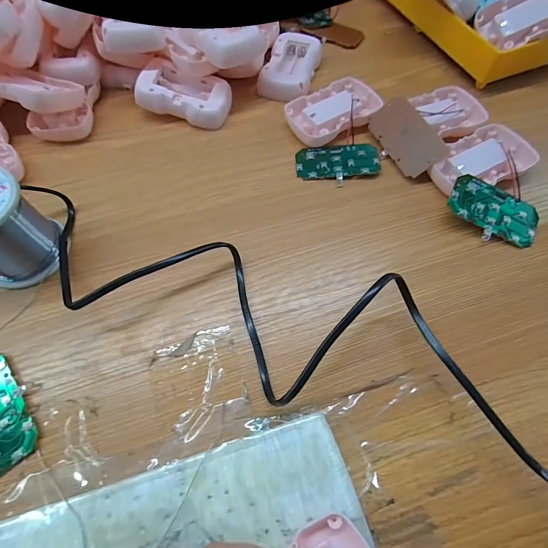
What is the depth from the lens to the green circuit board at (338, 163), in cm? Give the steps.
Edges: (295, 169), (380, 160)
Physical size across the line of sight ≈ 7.6 cm
Size in the image = √((380 - 295)² + (169 - 160)²) = 85 px
Focal length ≈ 330 px
Depth = focal length · physical size / size in the image = 330 · 7.6 / 85 = 29.5 cm
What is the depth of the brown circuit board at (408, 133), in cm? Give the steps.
Edges: (383, 106), (431, 166)
Physical size across the line of sight ≈ 6.8 cm
Size in the image = √((431 - 383)² + (166 - 106)²) = 77 px
Depth = focal length · physical size / size in the image = 330 · 6.8 / 77 = 29.1 cm
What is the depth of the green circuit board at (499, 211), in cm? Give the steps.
Edges: (450, 193), (534, 236)
Physical size across the line of sight ≈ 7.5 cm
Size in the image = √((534 - 450)² + (236 - 193)²) = 94 px
Depth = focal length · physical size / size in the image = 330 · 7.5 / 94 = 26.3 cm
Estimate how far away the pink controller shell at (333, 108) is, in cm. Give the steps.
Edges: (291, 131), (373, 90)
Physical size across the line of sight ≈ 8.9 cm
Size in the image = √((373 - 291)² + (131 - 90)²) = 92 px
Depth = focal length · physical size / size in the image = 330 · 8.9 / 92 = 31.9 cm
